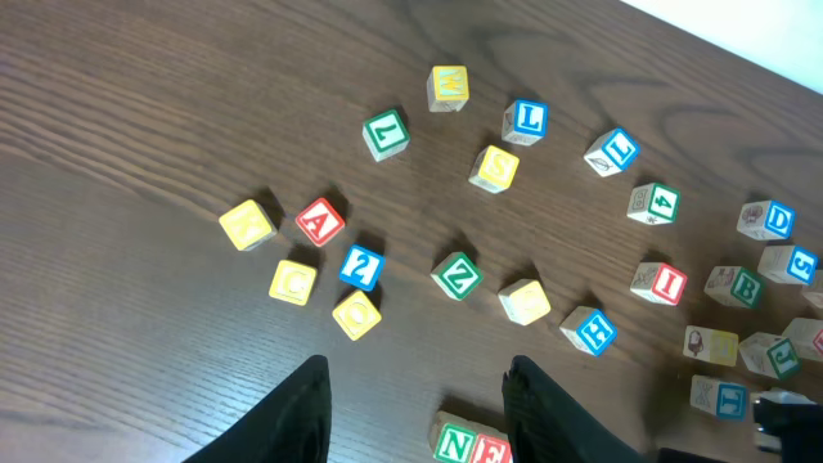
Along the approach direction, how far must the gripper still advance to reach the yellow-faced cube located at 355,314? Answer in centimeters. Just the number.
20.1
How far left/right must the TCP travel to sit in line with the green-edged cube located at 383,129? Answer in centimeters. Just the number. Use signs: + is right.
-2.5
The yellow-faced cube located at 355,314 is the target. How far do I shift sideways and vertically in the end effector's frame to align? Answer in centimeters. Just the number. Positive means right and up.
-4.7, -13.5
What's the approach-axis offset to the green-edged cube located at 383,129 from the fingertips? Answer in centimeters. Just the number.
28.1
